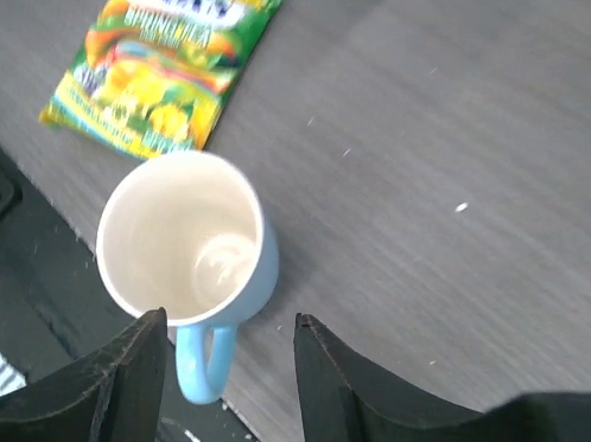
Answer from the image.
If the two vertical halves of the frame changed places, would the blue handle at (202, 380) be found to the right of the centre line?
yes
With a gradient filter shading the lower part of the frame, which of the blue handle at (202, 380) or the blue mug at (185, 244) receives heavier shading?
the blue handle
